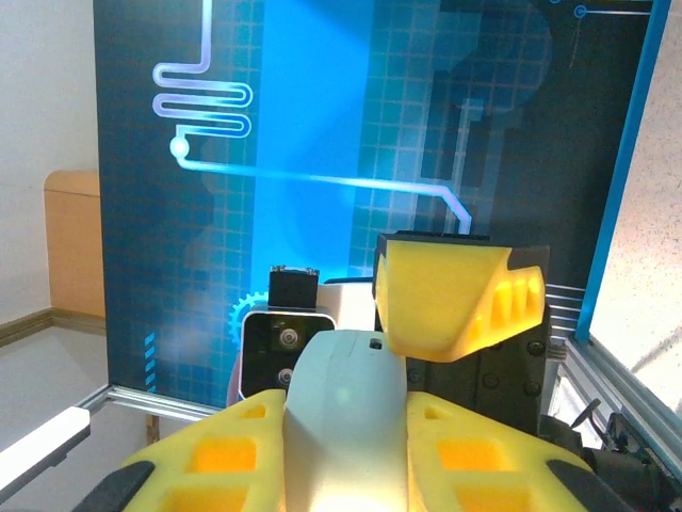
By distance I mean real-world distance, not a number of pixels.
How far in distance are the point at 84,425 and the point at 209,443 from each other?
89.1cm

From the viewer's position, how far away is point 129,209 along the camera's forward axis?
848mm

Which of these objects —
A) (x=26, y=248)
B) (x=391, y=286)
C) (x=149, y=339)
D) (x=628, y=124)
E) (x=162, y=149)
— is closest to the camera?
(x=391, y=286)

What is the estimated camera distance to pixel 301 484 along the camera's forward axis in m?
0.067

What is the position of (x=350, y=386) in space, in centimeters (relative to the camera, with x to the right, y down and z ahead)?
(0.2, 2.6, 8.4)

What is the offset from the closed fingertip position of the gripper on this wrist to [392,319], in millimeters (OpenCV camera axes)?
(10, -21, 5)

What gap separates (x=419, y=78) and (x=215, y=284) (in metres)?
0.544

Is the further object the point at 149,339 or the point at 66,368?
the point at 66,368

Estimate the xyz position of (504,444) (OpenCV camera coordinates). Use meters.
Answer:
(0.026, 0.030, 0.067)

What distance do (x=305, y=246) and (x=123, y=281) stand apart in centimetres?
41.9

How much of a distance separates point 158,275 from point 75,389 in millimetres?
1252

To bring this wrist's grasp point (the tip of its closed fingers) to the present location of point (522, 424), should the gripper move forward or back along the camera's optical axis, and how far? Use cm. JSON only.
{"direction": "forward", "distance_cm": 7.4}

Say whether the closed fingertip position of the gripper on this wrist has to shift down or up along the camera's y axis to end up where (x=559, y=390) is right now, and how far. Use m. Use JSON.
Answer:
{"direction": "down", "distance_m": 0.195}

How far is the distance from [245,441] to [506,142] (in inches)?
28.26

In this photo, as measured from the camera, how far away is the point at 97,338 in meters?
2.024

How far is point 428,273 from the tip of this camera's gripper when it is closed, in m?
0.038

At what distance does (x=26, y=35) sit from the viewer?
147.6 centimetres

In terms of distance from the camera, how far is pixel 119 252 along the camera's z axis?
87.6cm

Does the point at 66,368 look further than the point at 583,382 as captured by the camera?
Yes

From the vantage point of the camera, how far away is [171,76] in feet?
2.538

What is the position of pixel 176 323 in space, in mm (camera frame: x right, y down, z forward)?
(-355, 135, 888)

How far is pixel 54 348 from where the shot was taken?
183.0cm

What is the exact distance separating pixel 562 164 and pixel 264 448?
0.739 m

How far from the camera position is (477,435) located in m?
0.070

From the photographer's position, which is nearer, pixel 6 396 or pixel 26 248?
pixel 6 396

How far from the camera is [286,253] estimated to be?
802 mm

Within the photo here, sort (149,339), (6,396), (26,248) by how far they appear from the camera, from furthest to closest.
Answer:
(26,248)
(6,396)
(149,339)
